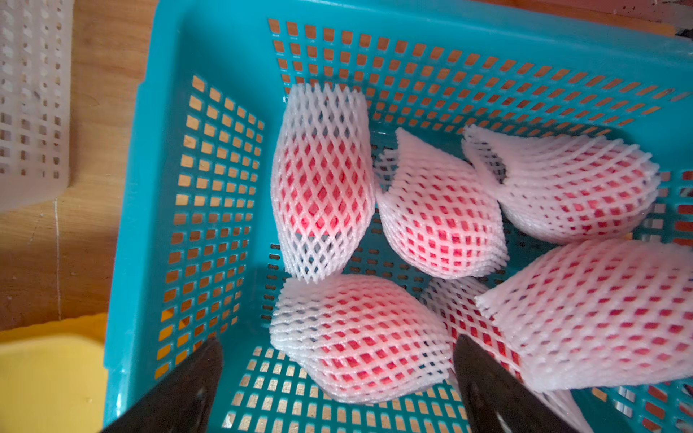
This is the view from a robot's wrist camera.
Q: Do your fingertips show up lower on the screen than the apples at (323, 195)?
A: Yes.
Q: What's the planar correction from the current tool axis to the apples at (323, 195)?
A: 1.1 centimeters left, then 2.7 centimeters up.
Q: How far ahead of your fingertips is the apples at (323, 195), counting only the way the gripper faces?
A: ~7.9 centimeters.
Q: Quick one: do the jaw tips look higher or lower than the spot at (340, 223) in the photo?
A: Lower.
